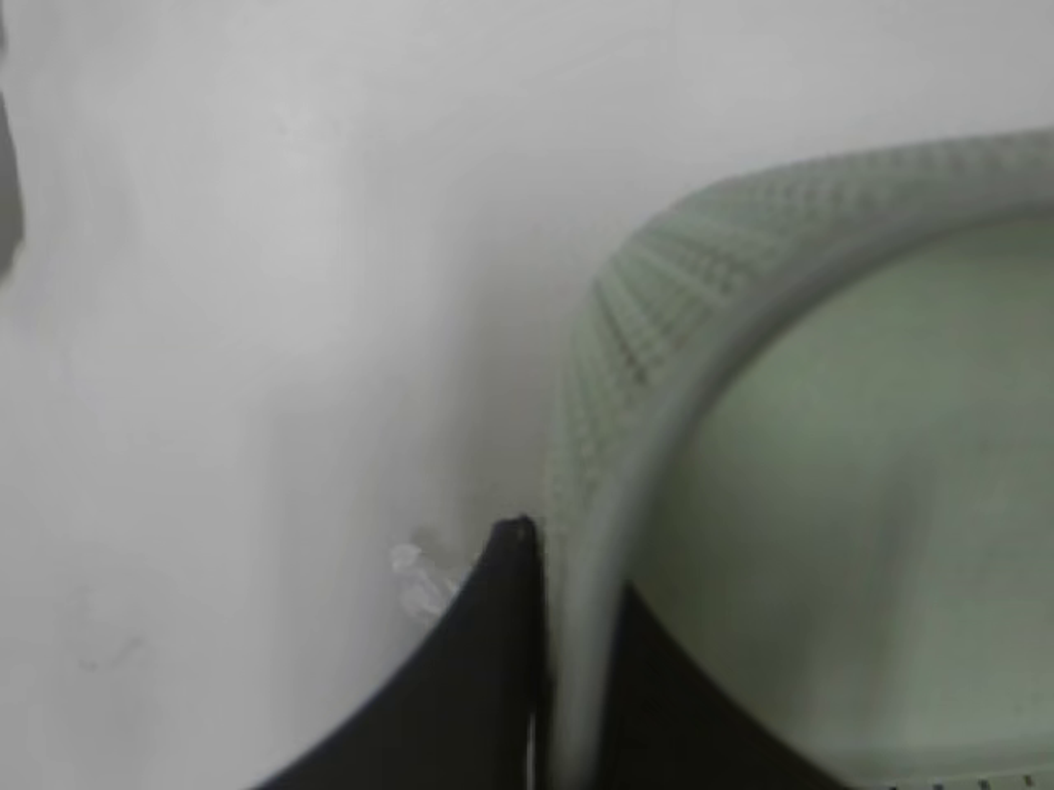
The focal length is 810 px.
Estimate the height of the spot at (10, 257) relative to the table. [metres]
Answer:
0.000 m
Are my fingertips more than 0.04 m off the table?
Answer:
yes
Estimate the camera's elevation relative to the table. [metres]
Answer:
0.201 m
